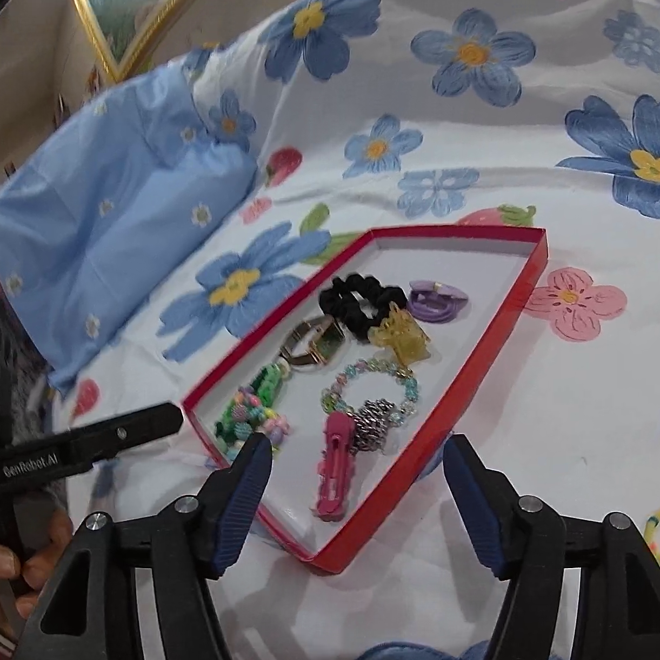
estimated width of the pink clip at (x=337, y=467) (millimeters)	19
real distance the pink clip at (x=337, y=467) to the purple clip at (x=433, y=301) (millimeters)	152
